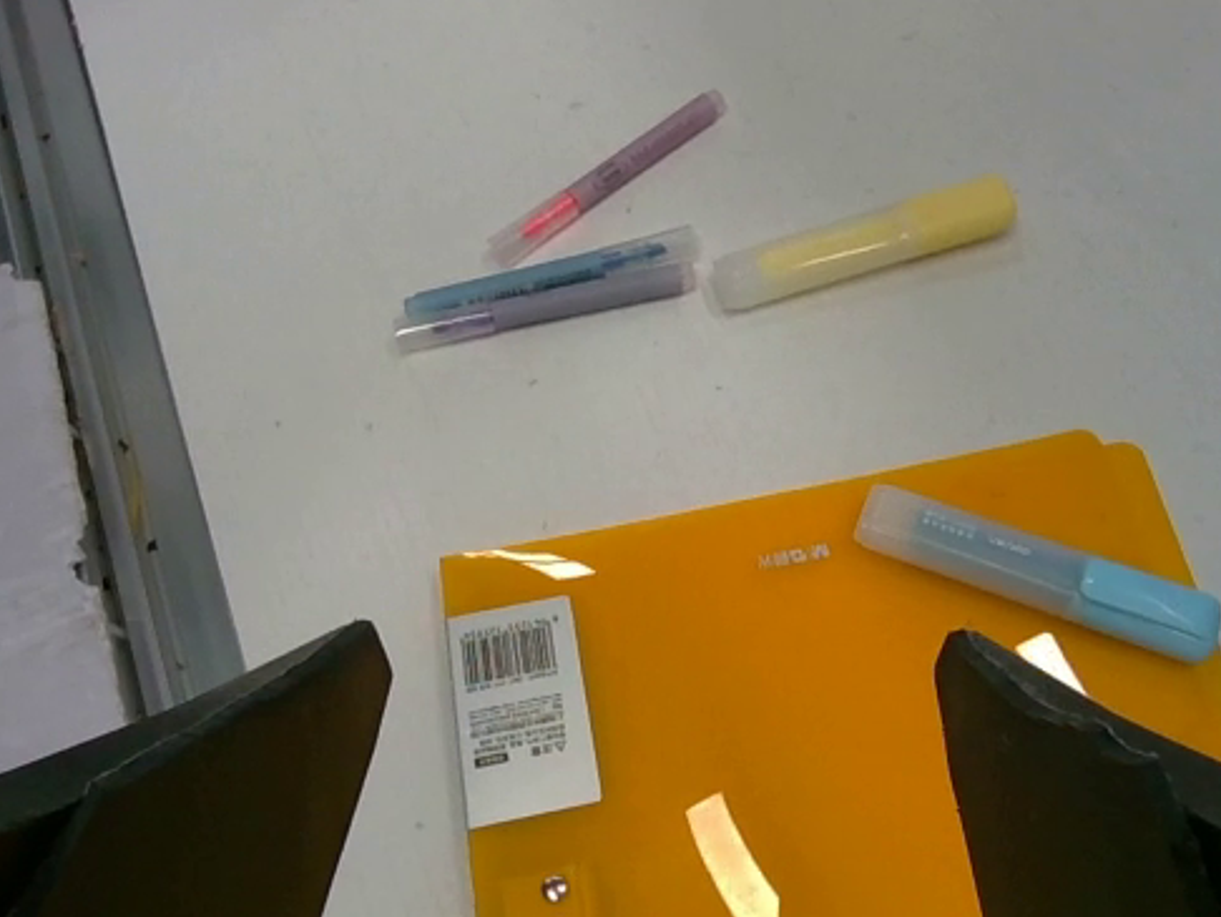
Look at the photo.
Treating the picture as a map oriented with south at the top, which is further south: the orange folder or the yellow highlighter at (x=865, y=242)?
the yellow highlighter

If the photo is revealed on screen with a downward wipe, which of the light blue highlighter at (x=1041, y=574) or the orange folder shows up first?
the light blue highlighter

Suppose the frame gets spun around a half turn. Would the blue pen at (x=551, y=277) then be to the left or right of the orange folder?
right

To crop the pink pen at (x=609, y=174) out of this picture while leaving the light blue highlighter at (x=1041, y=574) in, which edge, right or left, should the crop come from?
left

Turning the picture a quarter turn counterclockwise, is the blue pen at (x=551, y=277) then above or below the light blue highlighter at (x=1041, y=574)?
below

